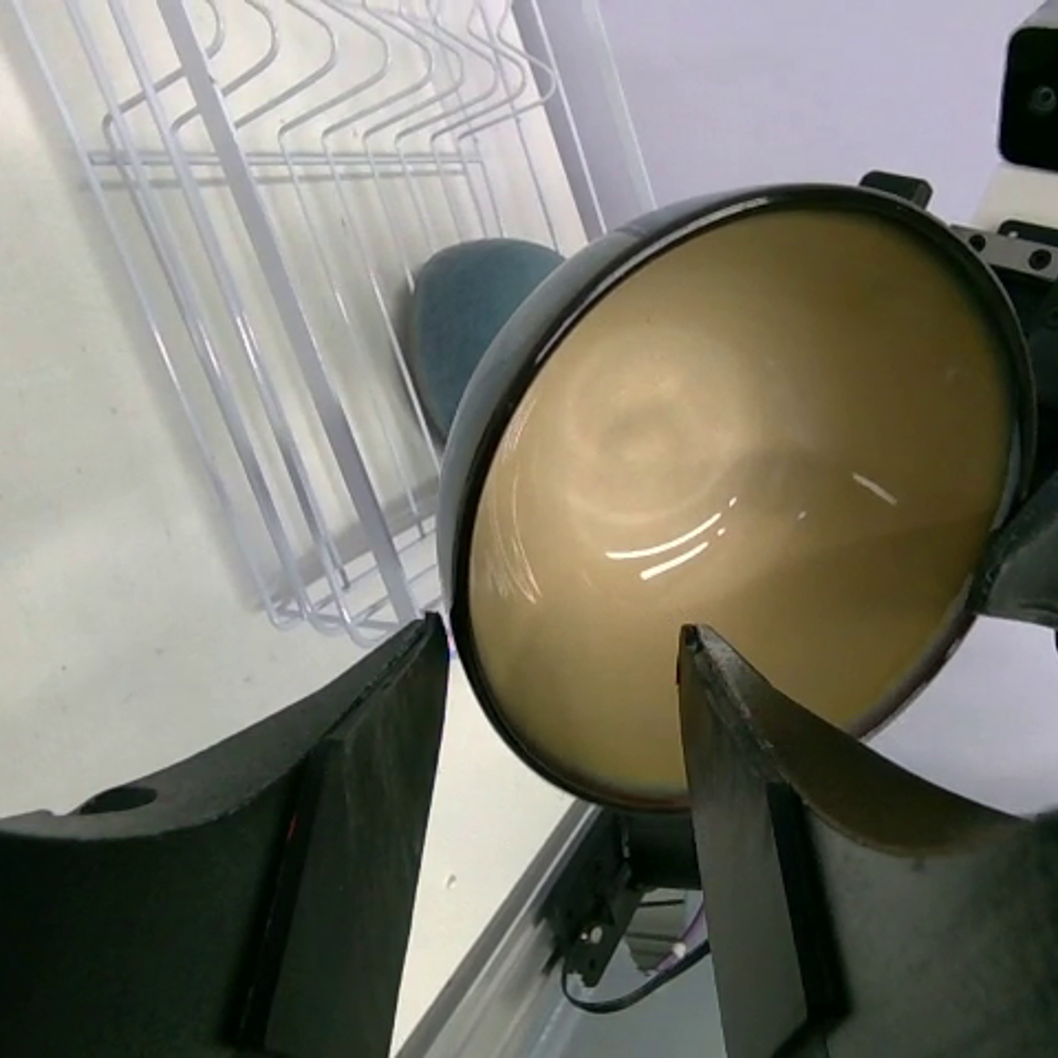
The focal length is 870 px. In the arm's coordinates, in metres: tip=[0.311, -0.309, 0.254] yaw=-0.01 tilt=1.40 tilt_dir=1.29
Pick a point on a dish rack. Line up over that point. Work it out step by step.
Dish rack: at (281, 153)
Going straight down, the gripper lands at: (511, 644)
Error right in the image ≈ 0.071 m (as if seen from straight overhead; perspective puts the point's pixel left of the landing spot)
Error up in the image ≈ 0.291 m
Image right, in the arm's axes = (cos(yaw), sin(yaw)) = (cos(-0.01), sin(-0.01)) = (1.000, -0.010)
Image up, in the arm's axes = (-sin(yaw), cos(yaw)) = (0.010, 1.000)
Move = error right * image right + error up * image up = 0.071 * (1.000, -0.010) + 0.291 * (0.010, 1.000) = (0.074, 0.290) m
Target = tip + move = (0.311, -0.309) + (0.074, 0.290) = (0.385, -0.019) m
Length of the move = sqrt(0.074^2 + 0.290^2) = 0.299 m
Lined up to begin with (within 0.02 m)? 0.299 >= 0.02, so no
